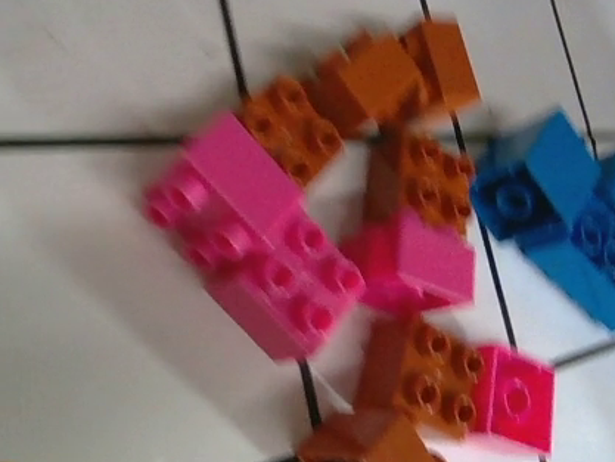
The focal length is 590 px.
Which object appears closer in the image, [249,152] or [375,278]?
[249,152]

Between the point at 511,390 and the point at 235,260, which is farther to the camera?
the point at 511,390

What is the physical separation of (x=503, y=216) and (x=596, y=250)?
41 millimetres

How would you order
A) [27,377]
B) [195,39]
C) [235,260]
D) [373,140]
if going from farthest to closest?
1. [373,140]
2. [195,39]
3. [235,260]
4. [27,377]

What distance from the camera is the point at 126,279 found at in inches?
6.08

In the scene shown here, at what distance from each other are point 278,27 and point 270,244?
0.312ft

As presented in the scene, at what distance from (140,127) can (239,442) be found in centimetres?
9.5

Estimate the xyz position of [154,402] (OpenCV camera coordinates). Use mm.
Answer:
(-41, 46, 150)

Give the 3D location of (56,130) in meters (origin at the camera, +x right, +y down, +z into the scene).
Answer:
(-0.068, -0.027, 0.155)

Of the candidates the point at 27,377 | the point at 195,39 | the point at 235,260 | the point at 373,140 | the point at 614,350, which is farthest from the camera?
the point at 614,350

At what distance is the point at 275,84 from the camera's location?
176mm

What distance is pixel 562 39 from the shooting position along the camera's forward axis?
1.049 ft

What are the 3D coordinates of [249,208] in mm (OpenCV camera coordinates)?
(-15, -5, 146)

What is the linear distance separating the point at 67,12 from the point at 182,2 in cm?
3.8

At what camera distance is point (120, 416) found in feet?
0.472

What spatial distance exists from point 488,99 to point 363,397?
15.2 cm

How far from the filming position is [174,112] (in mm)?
177

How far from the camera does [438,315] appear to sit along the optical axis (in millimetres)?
217

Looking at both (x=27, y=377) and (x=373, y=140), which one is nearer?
(x=27, y=377)

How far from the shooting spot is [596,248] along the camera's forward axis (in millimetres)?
245

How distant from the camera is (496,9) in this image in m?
0.290

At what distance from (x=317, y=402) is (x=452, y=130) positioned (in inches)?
5.11

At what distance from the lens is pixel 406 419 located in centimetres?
15.8
